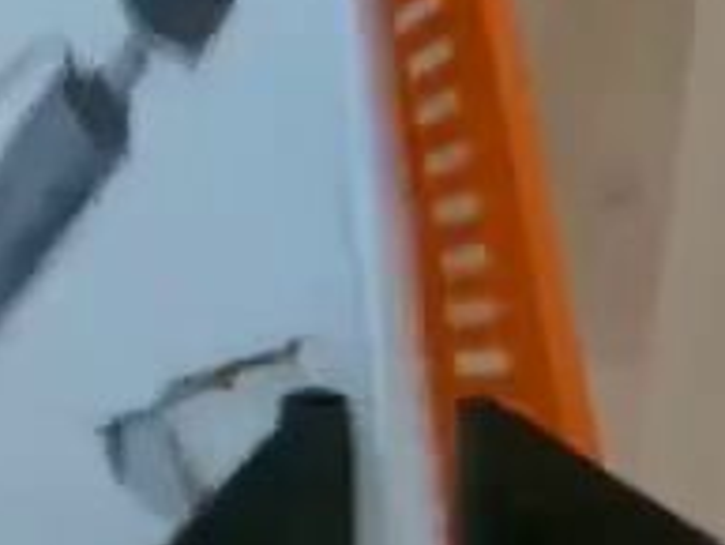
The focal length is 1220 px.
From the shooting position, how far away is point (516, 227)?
0.153 m

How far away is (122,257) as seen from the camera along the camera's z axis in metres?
0.157

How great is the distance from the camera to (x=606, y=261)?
0.220 m

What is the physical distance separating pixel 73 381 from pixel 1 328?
0.037 ft

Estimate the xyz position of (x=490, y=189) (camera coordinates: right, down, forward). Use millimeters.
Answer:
(16, -11, 156)

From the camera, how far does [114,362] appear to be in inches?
6.18

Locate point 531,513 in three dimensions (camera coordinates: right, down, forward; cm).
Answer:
(1.1, 1.6, 8.1)

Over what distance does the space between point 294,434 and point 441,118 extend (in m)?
0.078

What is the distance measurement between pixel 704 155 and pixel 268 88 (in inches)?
3.90

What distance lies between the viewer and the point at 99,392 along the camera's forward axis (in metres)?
0.157

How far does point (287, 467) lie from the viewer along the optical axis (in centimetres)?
8.8

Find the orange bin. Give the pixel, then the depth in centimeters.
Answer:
[28, 152], 15.5 centimeters

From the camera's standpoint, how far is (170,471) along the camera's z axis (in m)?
0.160

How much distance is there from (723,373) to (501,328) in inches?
3.22

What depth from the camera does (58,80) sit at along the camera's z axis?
157mm
